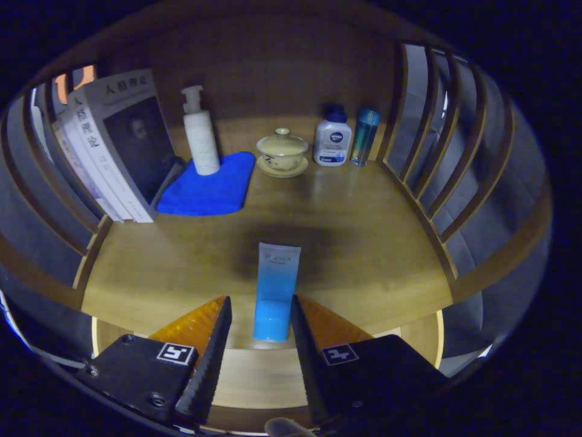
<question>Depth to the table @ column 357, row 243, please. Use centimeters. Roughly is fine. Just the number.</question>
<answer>23</answer>
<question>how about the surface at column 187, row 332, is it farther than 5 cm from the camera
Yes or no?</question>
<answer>yes</answer>
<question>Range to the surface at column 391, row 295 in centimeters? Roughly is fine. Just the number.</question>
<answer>18</answer>
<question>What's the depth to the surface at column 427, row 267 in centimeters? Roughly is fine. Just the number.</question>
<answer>21</answer>
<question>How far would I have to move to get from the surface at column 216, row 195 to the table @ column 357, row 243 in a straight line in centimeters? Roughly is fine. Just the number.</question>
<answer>20</answer>
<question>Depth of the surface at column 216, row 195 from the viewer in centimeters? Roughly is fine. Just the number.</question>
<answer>26</answer>
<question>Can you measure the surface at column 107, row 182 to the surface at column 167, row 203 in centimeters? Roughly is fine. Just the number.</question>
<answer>10</answer>
